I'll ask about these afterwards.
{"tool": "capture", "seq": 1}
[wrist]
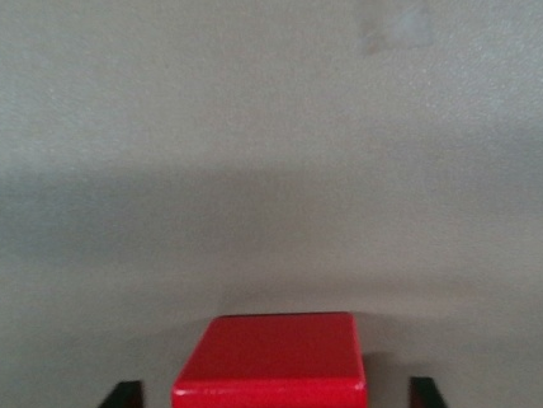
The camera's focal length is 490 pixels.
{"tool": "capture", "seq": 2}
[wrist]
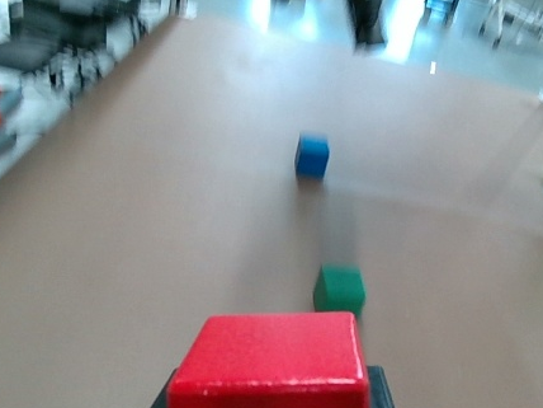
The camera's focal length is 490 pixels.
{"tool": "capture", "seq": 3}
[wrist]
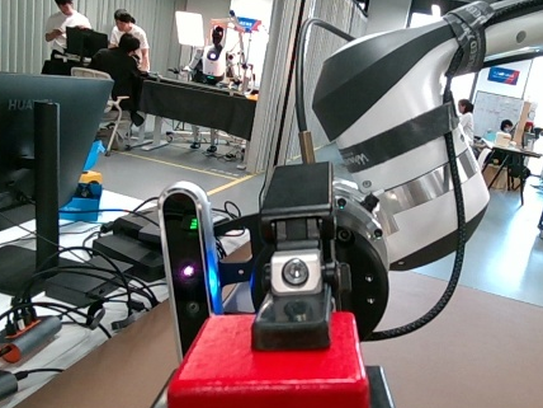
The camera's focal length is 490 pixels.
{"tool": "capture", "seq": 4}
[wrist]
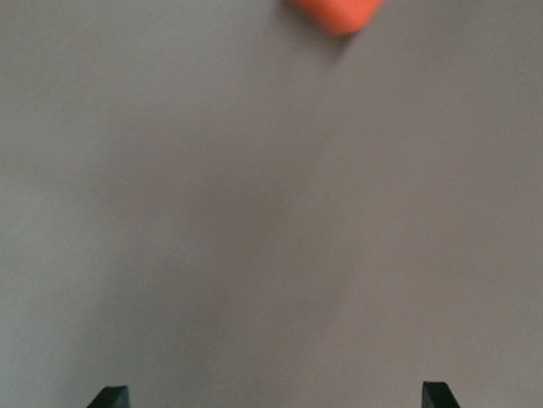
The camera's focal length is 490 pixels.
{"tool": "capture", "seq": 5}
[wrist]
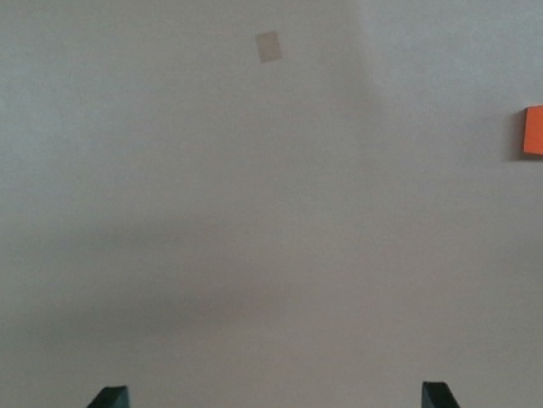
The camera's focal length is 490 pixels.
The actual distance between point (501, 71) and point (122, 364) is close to 53.8cm.
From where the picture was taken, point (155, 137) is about 54.1cm away.
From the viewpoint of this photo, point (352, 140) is 52.7cm away.
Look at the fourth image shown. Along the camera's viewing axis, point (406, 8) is 32.1cm out.
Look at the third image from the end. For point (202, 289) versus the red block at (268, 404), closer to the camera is the red block at (268, 404).
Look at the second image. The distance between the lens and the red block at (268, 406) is 12.2cm.
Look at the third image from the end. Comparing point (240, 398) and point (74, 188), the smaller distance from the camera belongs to point (240, 398).
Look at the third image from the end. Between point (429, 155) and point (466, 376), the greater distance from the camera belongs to point (466, 376).
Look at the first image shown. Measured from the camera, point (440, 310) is 16.2cm away.
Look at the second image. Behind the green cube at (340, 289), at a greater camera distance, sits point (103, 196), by 13.9cm.
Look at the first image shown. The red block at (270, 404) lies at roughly 12.2cm from the camera.
